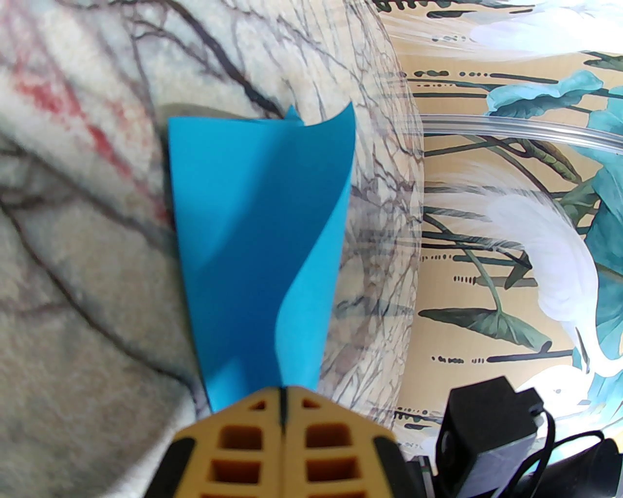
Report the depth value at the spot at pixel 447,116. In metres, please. 0.626 metres
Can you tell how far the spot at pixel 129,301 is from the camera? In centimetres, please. 7.3 centimetres
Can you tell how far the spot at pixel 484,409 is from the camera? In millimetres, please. 95 millimetres
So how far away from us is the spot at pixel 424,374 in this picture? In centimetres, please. 66.4 centimetres
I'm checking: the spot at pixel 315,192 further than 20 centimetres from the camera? No
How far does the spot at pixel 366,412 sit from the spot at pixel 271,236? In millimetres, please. 336 millimetres
